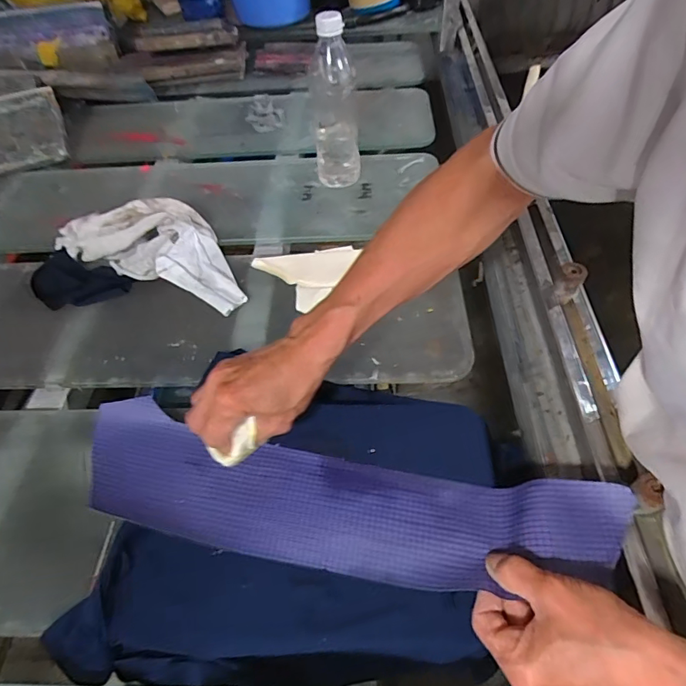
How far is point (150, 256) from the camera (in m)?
0.569
